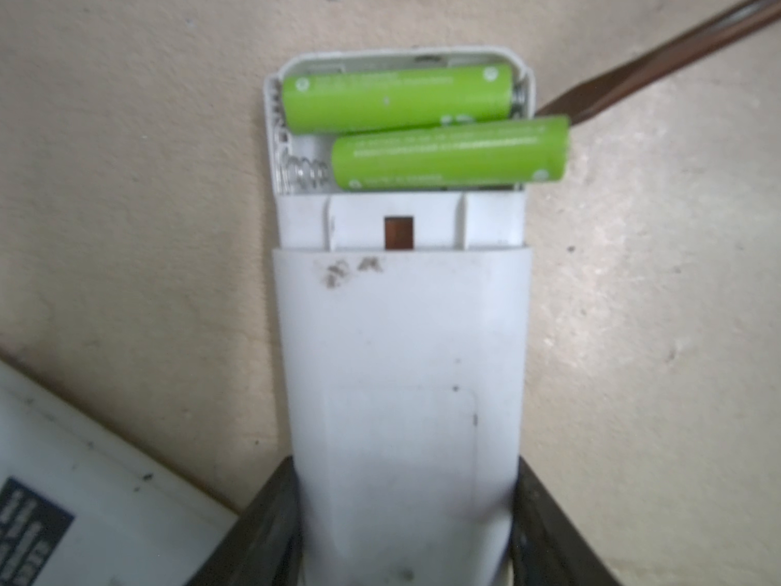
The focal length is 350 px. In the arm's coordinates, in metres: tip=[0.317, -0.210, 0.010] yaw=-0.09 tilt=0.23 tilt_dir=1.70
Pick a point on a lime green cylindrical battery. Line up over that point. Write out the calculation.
Lime green cylindrical battery: pixel (395, 99)
Where the gripper would land: (398, 478)
Offset right in the image ~ 0.000 m
Offset up in the image ~ 0.086 m
Image right, in the arm's axes = (cos(yaw), sin(yaw)) = (cos(-0.09), sin(-0.09)) = (0.996, -0.090)
Image up, in the arm's axes = (-sin(yaw), cos(yaw)) = (0.090, 0.996)
Move = offset right * image right + offset up * image up = 0.000 * (0.996, -0.090) + 0.086 * (0.090, 0.996) = (0.008, 0.086) m
New position = tip + move = (0.317, -0.210) + (0.008, 0.086) = (0.325, -0.124) m
Distance to move = sqrt(0.008**2 + 0.086**2) = 0.086 m
Lined up before moving (within 0.02 m)? 0.086 >= 0.02, so no
